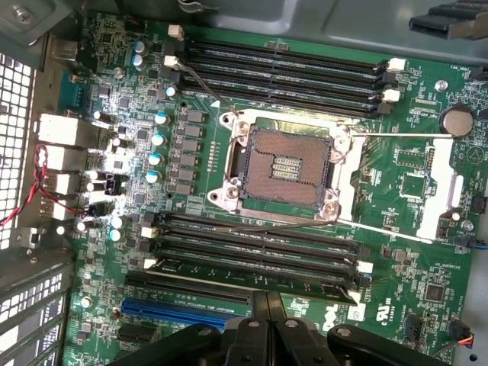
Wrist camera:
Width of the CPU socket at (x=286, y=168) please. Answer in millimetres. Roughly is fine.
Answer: 59 mm.
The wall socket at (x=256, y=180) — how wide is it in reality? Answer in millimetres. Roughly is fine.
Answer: The camera can't see the wall socket from here.
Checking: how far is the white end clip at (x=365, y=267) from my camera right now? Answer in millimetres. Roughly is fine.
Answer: 200 mm.
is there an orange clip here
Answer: Nope.
